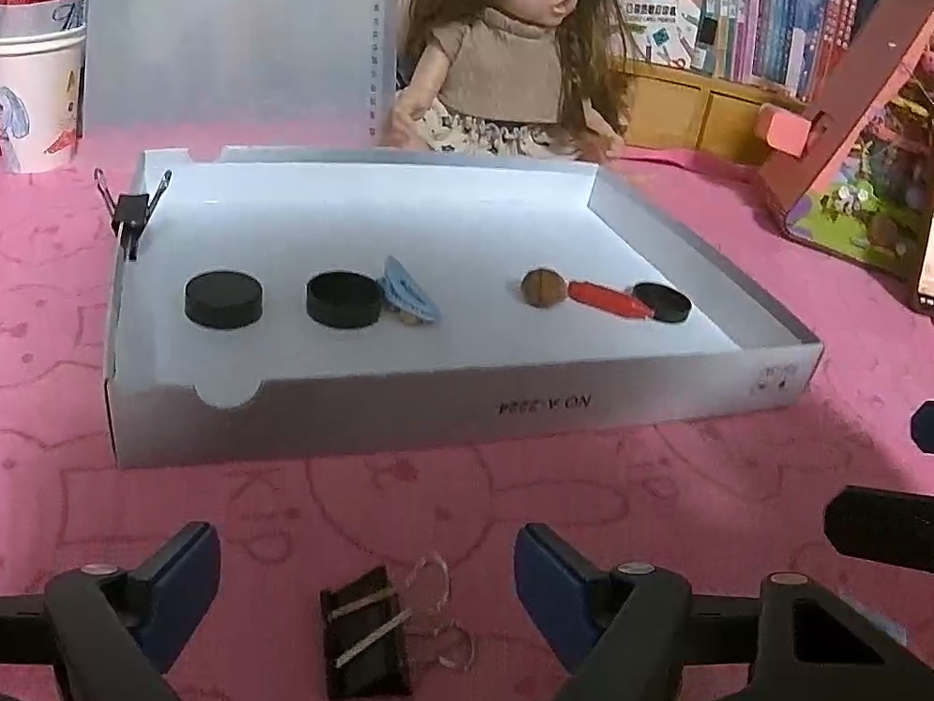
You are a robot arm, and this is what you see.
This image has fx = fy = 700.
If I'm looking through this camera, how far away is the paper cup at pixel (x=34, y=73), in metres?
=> ~0.392 metres.
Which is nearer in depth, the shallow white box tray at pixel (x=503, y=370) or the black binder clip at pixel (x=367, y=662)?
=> The black binder clip.
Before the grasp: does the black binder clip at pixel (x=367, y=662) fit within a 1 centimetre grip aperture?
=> No.
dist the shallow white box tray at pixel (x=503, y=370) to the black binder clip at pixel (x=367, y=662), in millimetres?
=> ~108 millimetres.
